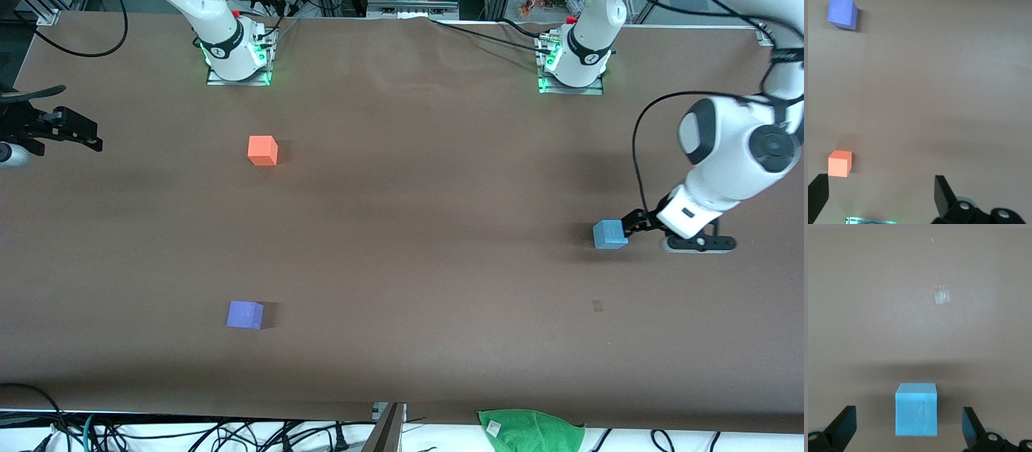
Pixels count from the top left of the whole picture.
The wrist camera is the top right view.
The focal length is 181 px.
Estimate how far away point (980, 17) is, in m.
0.520
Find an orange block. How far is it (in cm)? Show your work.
Pixel: (840, 164)
Opposite edges: (840, 150), (840, 176)
Size in pixels = 176 - 150 = 26 px
Physical size ≈ 8.5 cm
Depth = focal length * physical size / size in pixels = 181 * 8.5 / 26 = 59.2 cm
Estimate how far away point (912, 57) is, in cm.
54.7
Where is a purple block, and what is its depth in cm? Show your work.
Pixel: (843, 14)
Opposite edges: (828, 13), (857, 15)
Size in pixels = sqrt((857 - 828)^2 + (15 - 13)^2) = 29 px
Physical size ≈ 7.9 cm
Depth = focal length * physical size / size in pixels = 181 * 7.9 / 29 = 49.3 cm
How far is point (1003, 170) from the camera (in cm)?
63.1
